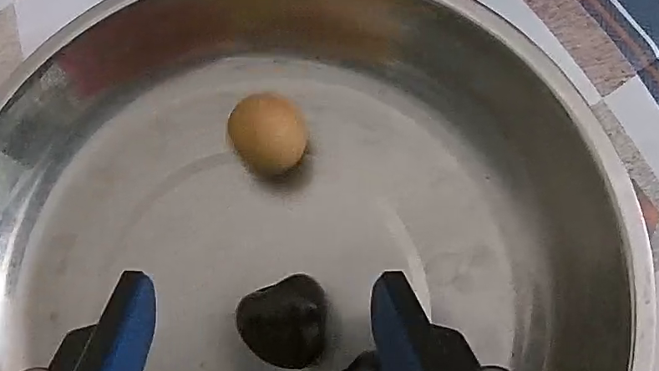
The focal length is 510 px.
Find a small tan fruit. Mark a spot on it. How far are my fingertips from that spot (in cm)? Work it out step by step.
Where the fingertips would meet: at (262, 293), depth ≈ 12.9 cm
Small tan fruit: at (269, 134), depth ≈ 16.1 cm
Ahead = object depth - fingertip depth = 16.1 - 12.9 = 3.2 cm
Right of the fingertips ≈ 0.2 cm
Down from the fingertips ≈ -4.2 cm
Straight-line distance = √(ahead² + right² + down²) = √(3.2² + 0.2² + (-4.2)²) = 5.3 cm
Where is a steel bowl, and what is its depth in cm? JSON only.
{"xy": [629, 214], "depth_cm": 10.9}
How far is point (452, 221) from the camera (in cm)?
15.3
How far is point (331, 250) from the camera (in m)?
0.160
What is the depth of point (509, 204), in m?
0.146
